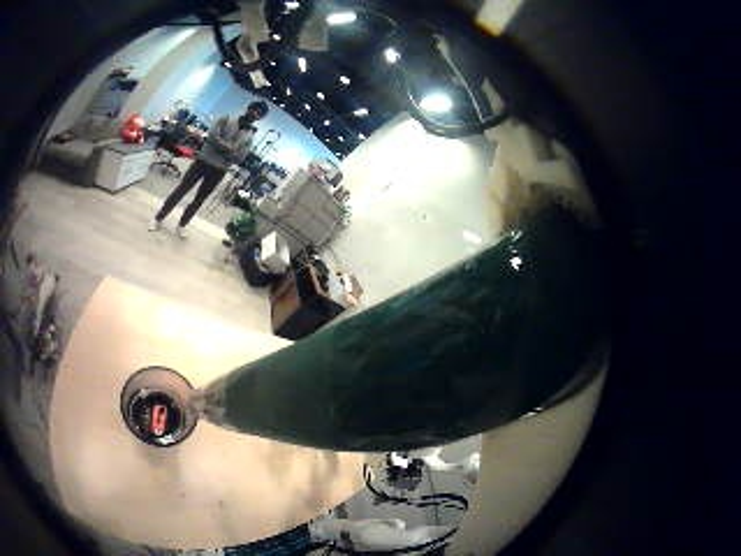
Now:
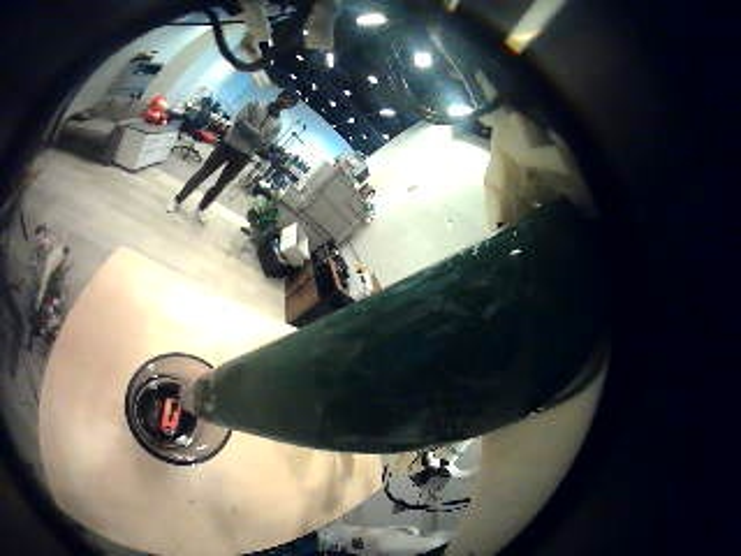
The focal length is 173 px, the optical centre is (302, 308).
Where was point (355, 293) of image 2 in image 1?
[335, 295]
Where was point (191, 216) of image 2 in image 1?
[172, 233]
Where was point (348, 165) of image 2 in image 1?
[321, 171]
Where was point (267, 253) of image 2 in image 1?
[249, 263]
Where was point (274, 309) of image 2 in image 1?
[258, 318]
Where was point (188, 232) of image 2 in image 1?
[170, 249]
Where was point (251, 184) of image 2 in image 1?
[230, 194]
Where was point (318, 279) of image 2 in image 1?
[299, 284]
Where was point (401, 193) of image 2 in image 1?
[377, 193]
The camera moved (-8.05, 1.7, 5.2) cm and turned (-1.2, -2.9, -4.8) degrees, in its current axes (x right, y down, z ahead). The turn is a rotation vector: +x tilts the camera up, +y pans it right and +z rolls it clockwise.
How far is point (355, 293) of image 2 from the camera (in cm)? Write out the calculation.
In image 1: (335, 295)
Lens distortion: small
With the camera's turn undone = (335, 295) rotated by (1.2, 2.9, 4.8) degrees = (345, 294)
Shift in x = 345 − 355 = -10 px
Pixels from centre = 345 − 302 = 43 px
Depth = (focal length × move right − pixels from centre × move ahead) ÷ shift = (173 × (-8.05) − 43 × 5.2) ÷ (-10) = (-1392.65 − 223.6) ÷ (-10) = -1616.25 ÷ (-10) = 161.6 cm
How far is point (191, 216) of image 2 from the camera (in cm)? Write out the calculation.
In image 1: (172, 233)
Lens distortion: too large to triangulate
Depth ≈ 161.0 cm
